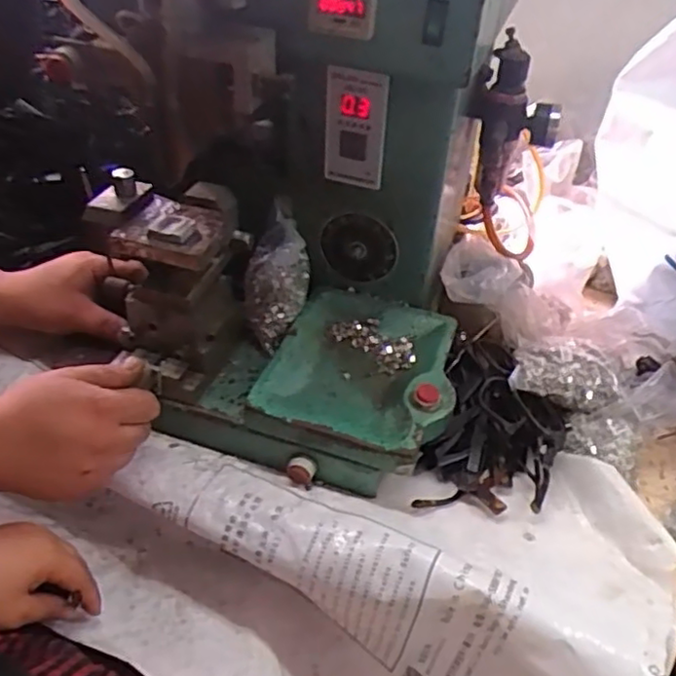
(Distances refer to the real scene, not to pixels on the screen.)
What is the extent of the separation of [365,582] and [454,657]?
0.348ft

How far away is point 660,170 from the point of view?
72.6 centimetres

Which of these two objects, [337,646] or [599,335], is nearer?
[337,646]

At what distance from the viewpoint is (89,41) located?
1.487 ft

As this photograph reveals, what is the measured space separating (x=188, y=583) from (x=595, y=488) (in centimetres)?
36.7

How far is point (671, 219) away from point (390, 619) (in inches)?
20.52

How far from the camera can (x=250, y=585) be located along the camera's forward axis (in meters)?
0.599

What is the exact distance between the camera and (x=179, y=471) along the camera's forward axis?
0.554 m

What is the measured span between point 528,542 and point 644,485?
0.135 meters

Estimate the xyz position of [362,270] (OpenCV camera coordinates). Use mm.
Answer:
(24, -65, 634)

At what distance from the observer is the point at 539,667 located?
1.522 ft

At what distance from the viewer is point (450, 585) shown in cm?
47.8

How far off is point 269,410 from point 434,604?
19.5 centimetres

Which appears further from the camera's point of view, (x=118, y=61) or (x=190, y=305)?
(x=190, y=305)

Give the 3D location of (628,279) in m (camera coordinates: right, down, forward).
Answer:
(0.337, -0.068, 0.759)

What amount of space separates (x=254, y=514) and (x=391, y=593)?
4.85 inches

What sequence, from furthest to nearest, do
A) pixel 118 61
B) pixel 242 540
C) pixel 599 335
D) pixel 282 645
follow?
pixel 599 335
pixel 282 645
pixel 242 540
pixel 118 61

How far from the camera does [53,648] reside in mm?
491

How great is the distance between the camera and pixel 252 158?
2.047ft

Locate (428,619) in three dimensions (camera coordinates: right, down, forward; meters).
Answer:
(0.068, 0.213, 0.495)

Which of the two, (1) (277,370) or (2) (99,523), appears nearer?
(1) (277,370)

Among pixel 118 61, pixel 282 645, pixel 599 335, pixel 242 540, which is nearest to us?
pixel 118 61

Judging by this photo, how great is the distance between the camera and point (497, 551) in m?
0.516
